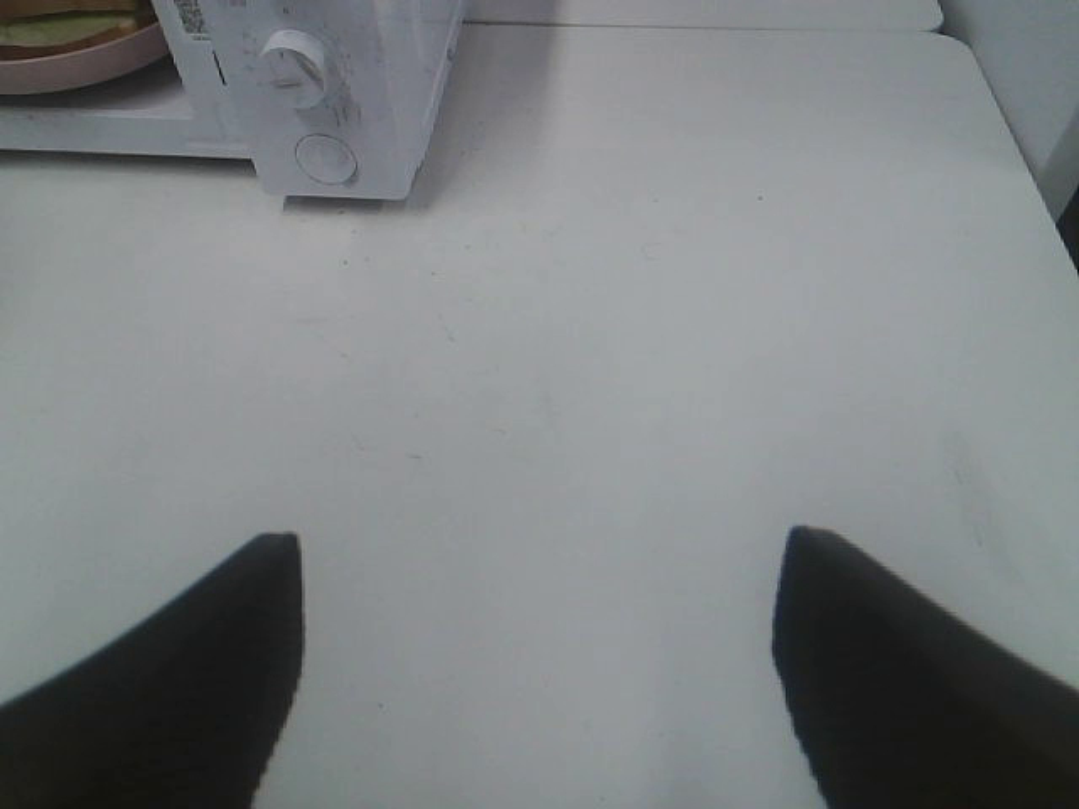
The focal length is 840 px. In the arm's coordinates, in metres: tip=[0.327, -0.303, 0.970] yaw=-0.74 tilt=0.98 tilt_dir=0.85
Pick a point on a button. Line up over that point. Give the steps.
Button: at (324, 157)
Where the gripper would land: below the image
Gap right in the image ≈ -0.126 m
Gap up in the image ≈ 0.353 m
Image right, in the arm's axes = (cos(yaw), sin(yaw)) = (cos(-0.74), sin(-0.74)) = (0.738, -0.674)
Image up, in the arm's axes = (-sin(yaw), cos(yaw)) = (0.674, 0.738)
Move = gap right * image right + gap up * image up = -0.126 * (0.738, -0.674) + 0.353 * (0.674, 0.738) = (0.145, 0.345) m
Goal = tip + move = (0.327, -0.303) + (0.145, 0.345) = (0.472, 0.042) m
Length of the move = sqrt(0.145^2 + 0.345^2) = 0.374 m
Lined up already (within 0.02 m)? 0.374 >= 0.02, so no
